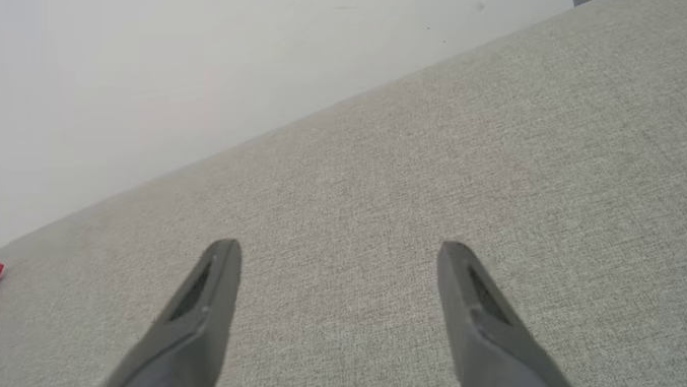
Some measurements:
How far off is the spot at pixel (257, 39) from the spot at pixel (339, 136)? Use a full sentence. Answer: Taking depth into account, the spot at pixel (339, 136) and the spot at pixel (257, 39) are 33.1 centimeters apart.
How far does the camera sit from the spot at pixel (213, 207)? Use a full sentence. Answer: The range from the camera to the spot at pixel (213, 207) is 38.1 centimeters.
Of the spot at pixel (560, 245) and the spot at pixel (608, 368), which has the smaller depth? Use a full sentence. Answer: Of the spot at pixel (560, 245) and the spot at pixel (608, 368), the lower depth value goes to the spot at pixel (608, 368).
The spot at pixel (504, 186) to the spot at pixel (560, 245), how far? Use a full sentence. Answer: Taking depth into account, the spot at pixel (504, 186) and the spot at pixel (560, 245) are 5.0 centimeters apart.
Tell me how far into the scene the spot at pixel (504, 186) sits, measured from the camera. Use a full sentence. Answer: The photo places the spot at pixel (504, 186) at a depth of 25.5 centimeters.
Can you tell how far the spot at pixel (671, 147) is from the camera? Use a full sentence. Answer: From the lens, the spot at pixel (671, 147) is about 22.9 centimeters away.
How far does the spot at pixel (339, 136) lie from the point of view of this shot? Use a full sentence. Answer: The photo places the spot at pixel (339, 136) at a depth of 38.1 centimeters.
